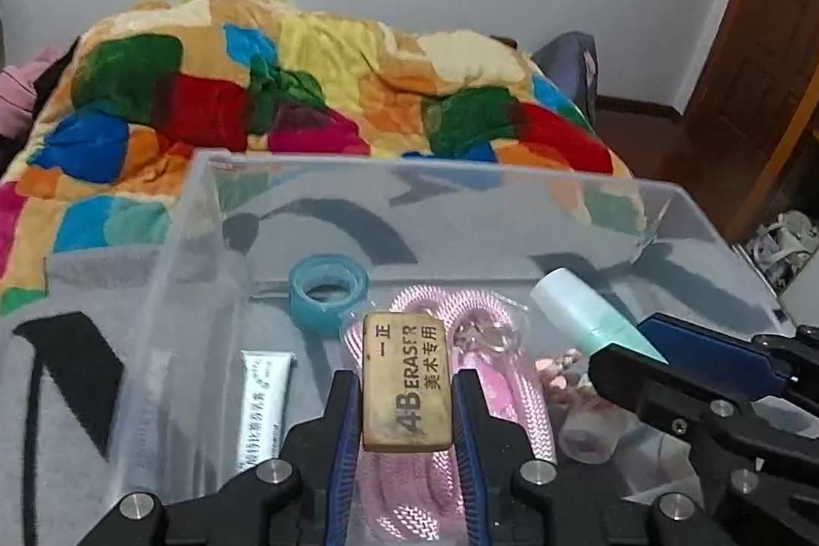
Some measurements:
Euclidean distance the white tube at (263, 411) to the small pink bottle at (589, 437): 130 mm
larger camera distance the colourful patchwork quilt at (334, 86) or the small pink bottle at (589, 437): the colourful patchwork quilt
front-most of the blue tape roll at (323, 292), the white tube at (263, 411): the white tube
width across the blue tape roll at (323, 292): 36 mm
